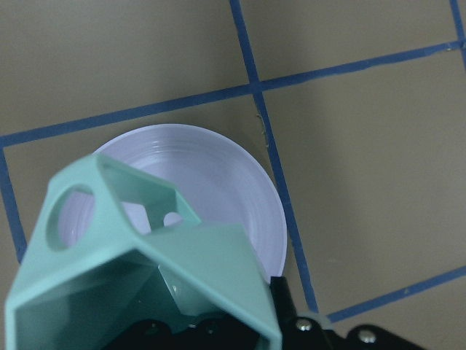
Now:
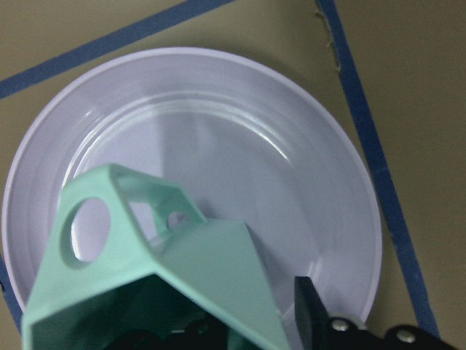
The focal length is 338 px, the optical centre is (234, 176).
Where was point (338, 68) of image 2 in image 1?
[267, 146]
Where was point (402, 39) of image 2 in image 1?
[299, 134]
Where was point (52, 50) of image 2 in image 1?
[92, 112]
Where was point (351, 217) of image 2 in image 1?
[271, 227]
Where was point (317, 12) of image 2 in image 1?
[258, 115]
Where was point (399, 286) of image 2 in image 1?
[295, 271]
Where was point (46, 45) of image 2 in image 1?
[88, 108]
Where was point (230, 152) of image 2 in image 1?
[203, 186]
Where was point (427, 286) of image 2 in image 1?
[310, 271]
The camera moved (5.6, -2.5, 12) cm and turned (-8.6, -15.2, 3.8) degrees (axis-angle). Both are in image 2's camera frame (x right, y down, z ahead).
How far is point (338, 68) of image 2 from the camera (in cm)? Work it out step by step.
In image 1: (267, 146)
Lens distortion: small
Without the rotation = (267, 146) rotated by (8.6, 15.2, -3.8) degrees = (360, 84)
Disparity in x = 360 - 338 = 22 px
Pixels from centre = 360 - 234 = 126 px
Depth = (focal length * move right - pixels from centre * move ahead) / disparity = (338 * 5.6 - 126 * 12) / 22 = (1892.8 - 1512) / 22 = 380.8 / 22 = 17.3 cm
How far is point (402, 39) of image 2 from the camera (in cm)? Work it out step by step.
In image 1: (299, 134)
Lens distortion: small
Without the rotation = (299, 134) rotated by (8.6, 15.2, -3.8) degrees = (398, 66)
Disparity in y = 66 - 39 = 27 px
Pixels from centre = 66 - 176 = -110 px
Depth = (focal length * move down - pixels from centre * move ahead) / disparity = (338 * (-2.5) - (-110) * 12) / 27 = (-845 - (-1320)) / 27 = 475 / 27 = 17.6 cm
